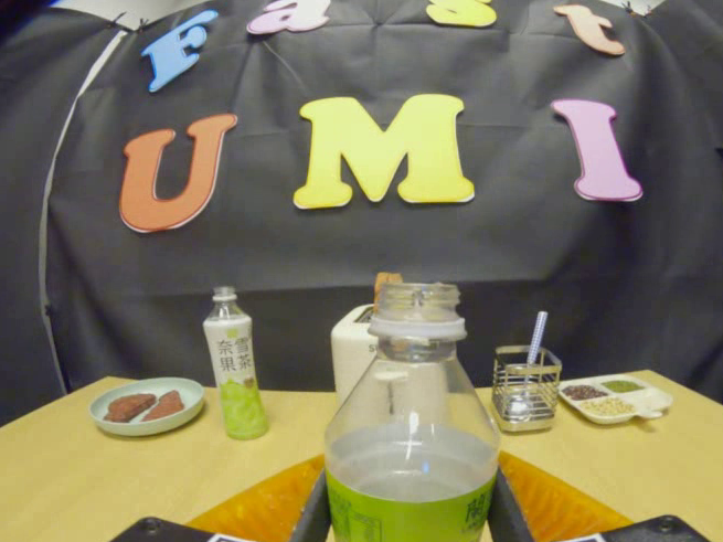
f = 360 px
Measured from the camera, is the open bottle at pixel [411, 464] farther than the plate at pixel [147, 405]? no
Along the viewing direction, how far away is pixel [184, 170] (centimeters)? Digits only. 70.0
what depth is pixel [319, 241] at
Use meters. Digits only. 0.664
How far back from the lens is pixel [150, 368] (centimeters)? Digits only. 68.5
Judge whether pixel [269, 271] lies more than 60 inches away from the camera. no
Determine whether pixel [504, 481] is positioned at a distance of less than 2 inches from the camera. no
